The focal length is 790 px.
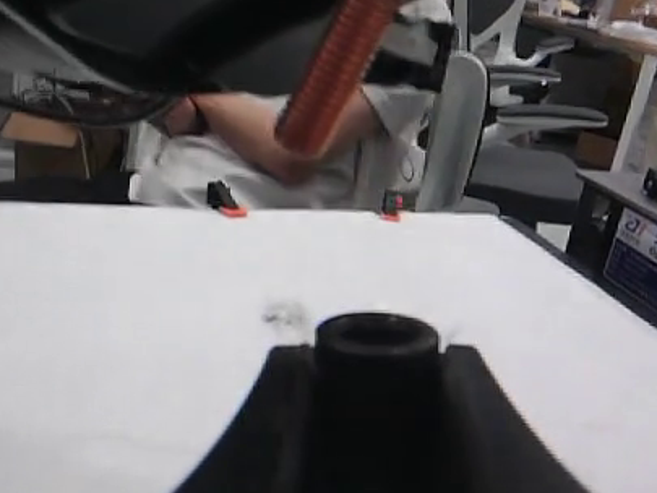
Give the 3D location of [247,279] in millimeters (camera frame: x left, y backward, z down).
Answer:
(55, -546, 22)

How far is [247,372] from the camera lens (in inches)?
17.32

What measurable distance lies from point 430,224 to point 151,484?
0.427 meters

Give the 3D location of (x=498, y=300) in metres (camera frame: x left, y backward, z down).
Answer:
(-0.127, -0.585, 0.040)

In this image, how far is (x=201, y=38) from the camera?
0.149 metres

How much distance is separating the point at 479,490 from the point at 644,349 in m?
0.514

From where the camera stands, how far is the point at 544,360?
1.667ft

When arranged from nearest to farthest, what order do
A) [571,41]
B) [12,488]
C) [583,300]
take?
[12,488], [583,300], [571,41]

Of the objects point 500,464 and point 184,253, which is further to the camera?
point 184,253

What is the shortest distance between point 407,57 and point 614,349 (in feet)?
1.296

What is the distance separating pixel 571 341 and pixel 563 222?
1.443m

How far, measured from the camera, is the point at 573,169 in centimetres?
220.0

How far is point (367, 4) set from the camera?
116 mm

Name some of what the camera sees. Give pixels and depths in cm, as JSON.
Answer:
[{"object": "sleeve", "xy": [372, 443], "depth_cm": 10.2}]

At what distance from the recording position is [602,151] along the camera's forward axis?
342.8cm

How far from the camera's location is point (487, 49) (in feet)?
10.679

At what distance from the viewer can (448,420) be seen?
0.307 feet

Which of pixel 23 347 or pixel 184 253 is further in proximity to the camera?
pixel 184 253
